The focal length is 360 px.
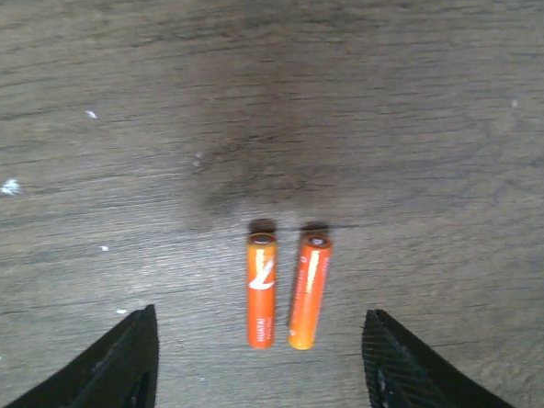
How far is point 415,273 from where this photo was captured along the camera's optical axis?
13.3 centimetres

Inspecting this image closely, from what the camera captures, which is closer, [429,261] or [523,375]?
[429,261]

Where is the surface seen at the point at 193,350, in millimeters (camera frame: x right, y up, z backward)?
(-32, -59, -145)

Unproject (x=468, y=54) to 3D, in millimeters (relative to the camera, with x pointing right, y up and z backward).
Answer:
(58, 44, -106)

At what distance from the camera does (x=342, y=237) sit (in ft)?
0.417

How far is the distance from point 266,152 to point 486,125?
0.232ft

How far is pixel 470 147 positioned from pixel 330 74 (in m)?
0.052

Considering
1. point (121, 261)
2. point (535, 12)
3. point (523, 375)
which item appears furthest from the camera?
point (523, 375)

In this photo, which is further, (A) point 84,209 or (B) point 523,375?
(B) point 523,375

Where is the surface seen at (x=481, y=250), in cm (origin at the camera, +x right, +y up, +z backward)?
(7.6, -1.7, -13.0)

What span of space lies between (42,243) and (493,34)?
16.1 centimetres

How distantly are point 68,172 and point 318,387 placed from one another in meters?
0.130

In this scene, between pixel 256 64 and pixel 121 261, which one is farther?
pixel 121 261

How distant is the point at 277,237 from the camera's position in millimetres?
127

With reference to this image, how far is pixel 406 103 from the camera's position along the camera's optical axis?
0.363 feet

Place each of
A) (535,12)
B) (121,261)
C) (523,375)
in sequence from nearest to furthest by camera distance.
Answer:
(535,12) → (121,261) → (523,375)

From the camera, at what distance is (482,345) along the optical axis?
14.7cm

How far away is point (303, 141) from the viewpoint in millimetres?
114

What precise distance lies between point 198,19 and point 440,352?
0.153 m

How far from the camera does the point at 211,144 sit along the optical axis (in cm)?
11.4

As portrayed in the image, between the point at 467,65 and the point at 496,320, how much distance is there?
0.100m

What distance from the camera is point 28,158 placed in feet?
0.375

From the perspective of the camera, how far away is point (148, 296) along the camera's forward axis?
0.442 ft
